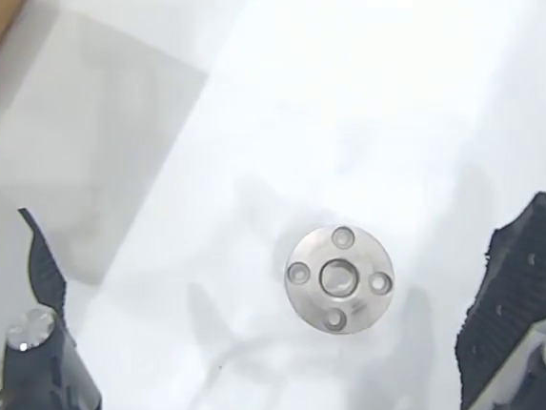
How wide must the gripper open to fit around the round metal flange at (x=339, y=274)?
Around 5.6 cm across.

